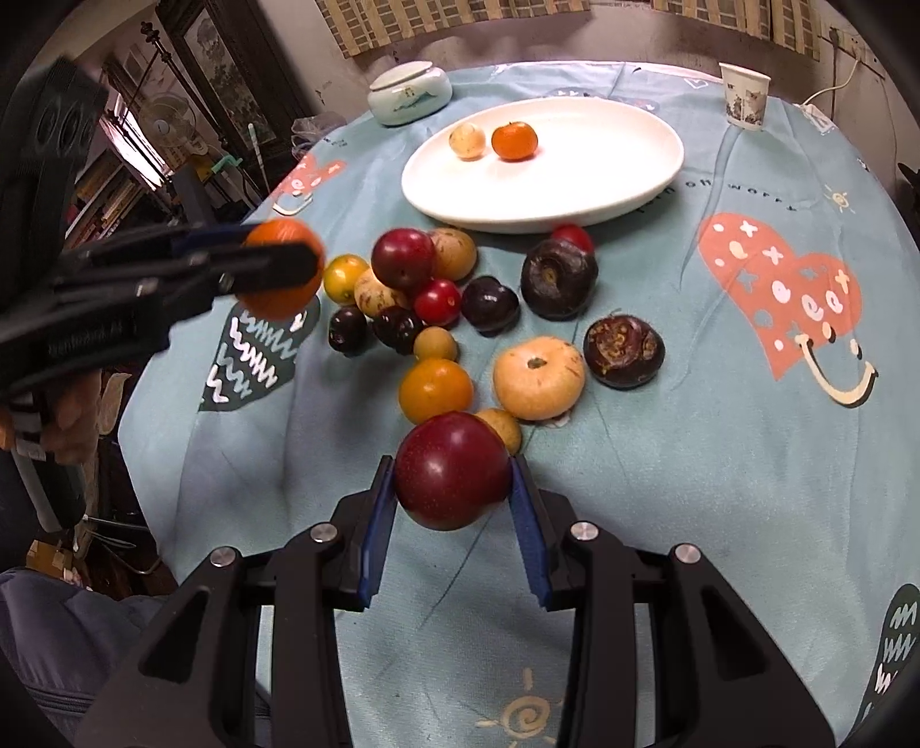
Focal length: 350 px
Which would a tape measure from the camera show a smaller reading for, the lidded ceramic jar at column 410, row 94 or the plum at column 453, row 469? the plum
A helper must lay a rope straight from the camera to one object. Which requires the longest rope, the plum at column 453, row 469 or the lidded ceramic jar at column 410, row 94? the lidded ceramic jar
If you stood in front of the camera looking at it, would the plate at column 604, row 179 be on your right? no
